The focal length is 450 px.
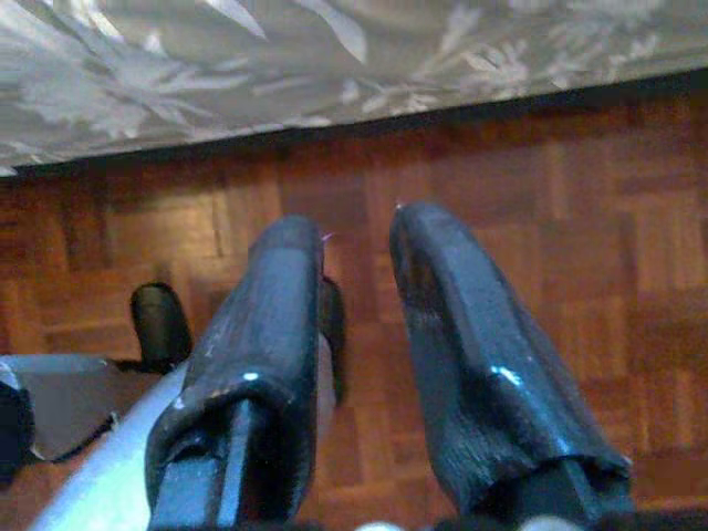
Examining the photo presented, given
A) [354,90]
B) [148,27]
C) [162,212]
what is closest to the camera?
[148,27]

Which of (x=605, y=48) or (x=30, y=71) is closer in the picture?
(x=30, y=71)

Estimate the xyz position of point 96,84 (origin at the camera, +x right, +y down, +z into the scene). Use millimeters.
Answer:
(-224, -157, 387)

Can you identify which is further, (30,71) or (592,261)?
(592,261)

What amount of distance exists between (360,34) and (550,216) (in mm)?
476

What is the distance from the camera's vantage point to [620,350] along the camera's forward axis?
73.0 cm

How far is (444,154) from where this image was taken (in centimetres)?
69.1

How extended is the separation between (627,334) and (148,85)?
2.561 ft

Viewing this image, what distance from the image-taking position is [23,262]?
0.682 meters

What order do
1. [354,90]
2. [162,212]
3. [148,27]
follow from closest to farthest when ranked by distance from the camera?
[148,27], [354,90], [162,212]

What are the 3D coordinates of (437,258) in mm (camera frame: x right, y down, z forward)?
(14, -1, 72)

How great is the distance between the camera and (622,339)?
2.392 ft

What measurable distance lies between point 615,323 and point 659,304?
0.081m

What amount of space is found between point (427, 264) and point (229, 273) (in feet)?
2.135

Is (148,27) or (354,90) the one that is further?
(354,90)

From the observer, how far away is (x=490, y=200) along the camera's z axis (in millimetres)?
704

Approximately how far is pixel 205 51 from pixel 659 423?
0.876 metres

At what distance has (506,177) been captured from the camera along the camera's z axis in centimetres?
70.1

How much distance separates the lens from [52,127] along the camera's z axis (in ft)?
1.499

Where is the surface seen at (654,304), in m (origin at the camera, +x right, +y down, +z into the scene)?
(0.508, 0.072, 0.726)

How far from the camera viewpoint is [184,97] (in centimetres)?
43.2

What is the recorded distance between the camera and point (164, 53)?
353 mm

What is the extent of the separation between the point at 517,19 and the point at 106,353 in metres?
0.717
